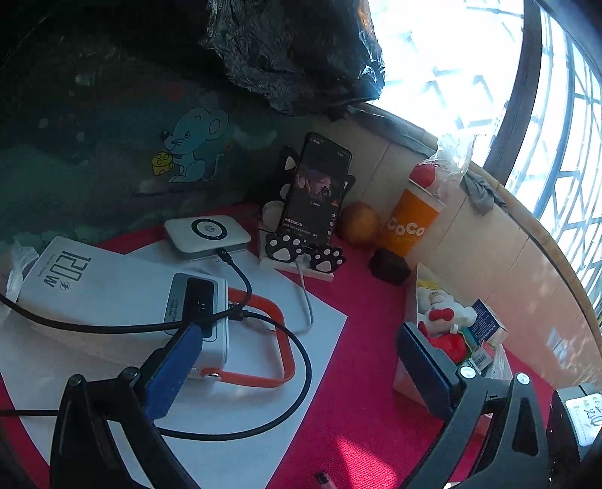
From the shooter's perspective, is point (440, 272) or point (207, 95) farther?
point (440, 272)

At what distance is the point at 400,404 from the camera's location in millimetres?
178

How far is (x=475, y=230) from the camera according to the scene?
38.8 centimetres

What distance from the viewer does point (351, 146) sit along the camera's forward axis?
17.50 inches

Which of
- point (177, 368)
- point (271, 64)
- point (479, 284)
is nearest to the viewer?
point (177, 368)

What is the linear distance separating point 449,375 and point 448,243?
45.5 centimetres

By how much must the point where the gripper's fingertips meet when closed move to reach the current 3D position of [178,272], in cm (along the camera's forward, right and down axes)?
(1.4, -8.2, -2.2)

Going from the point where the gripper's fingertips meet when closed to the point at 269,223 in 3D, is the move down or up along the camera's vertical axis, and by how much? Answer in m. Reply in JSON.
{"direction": "up", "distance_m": 0.077}

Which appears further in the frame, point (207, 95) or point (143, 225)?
point (143, 225)

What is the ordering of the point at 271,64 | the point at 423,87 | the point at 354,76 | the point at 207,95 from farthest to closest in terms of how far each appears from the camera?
the point at 423,87 > the point at 354,76 > the point at 207,95 > the point at 271,64

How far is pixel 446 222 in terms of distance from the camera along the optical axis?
1.352ft

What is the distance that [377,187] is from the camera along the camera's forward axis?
0.452m

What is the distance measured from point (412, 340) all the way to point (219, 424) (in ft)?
0.406

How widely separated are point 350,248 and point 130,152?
0.376 meters

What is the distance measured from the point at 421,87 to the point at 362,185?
420mm

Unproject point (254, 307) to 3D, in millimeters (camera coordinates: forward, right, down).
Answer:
(192, -37, 45)

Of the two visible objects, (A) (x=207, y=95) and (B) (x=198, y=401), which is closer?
(B) (x=198, y=401)

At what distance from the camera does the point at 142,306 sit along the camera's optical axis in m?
0.109

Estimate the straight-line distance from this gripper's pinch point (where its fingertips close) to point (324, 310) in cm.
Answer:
12.8

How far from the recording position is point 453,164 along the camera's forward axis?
30.4 centimetres

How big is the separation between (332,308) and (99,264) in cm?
23.3

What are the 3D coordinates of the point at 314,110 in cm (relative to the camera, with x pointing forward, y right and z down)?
(26.3, 2.2, -19.0)

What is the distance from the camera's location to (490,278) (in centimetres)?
39.4

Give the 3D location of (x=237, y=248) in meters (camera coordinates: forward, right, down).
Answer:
(0.257, -0.068, -0.008)

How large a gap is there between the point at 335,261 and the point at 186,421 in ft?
0.784

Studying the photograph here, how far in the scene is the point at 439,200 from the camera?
0.328 metres

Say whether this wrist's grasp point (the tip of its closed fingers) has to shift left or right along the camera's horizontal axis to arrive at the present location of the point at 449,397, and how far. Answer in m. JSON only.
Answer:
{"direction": "right", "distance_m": 0.051}
